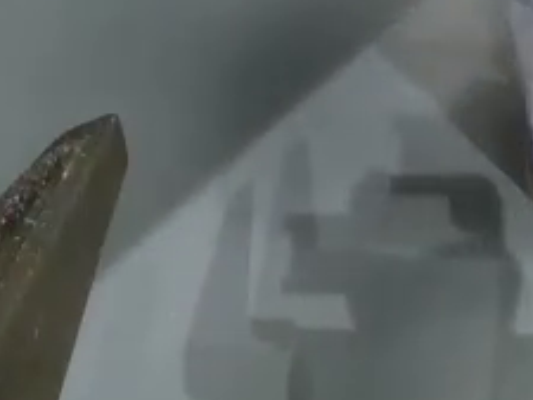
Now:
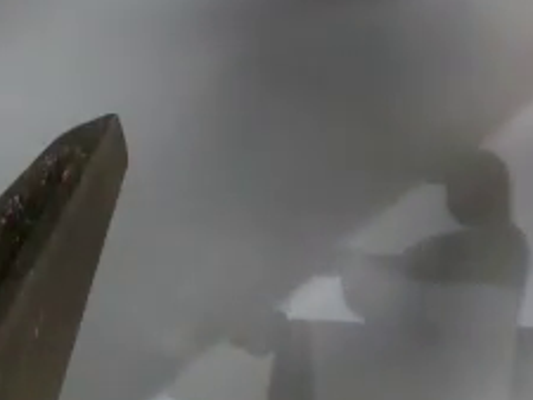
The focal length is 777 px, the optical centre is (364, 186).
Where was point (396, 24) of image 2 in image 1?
out of view
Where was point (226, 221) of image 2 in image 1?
[179, 108]
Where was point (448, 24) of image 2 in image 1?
out of view
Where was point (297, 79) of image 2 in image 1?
out of view
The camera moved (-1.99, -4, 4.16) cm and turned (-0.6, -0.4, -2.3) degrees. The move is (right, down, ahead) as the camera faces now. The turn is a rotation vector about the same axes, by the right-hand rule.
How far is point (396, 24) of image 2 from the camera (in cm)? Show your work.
Same point in image 1: out of view, so can't triangulate
Depth by eye ~ 22.1 cm
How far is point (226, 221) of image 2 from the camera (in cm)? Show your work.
Same point in image 1: (179, 108)
Lens distortion: small
Corrected for the turn = (179, 108) rotated by (0.6, 0.4, 2.3) degrees = (188, 93)
Shift in y = 93 - 221 = -128 px
Pixels from centre = 93 - 186 = -93 px
Depth = (focal length * move down - pixels from centre * move ahead) / shift = (777 * (-4) - (-93) * 4.16) / (-128) = (-3108 - (-386.88)) / (-128) = -2721.12 / (-128) = 21.3 cm
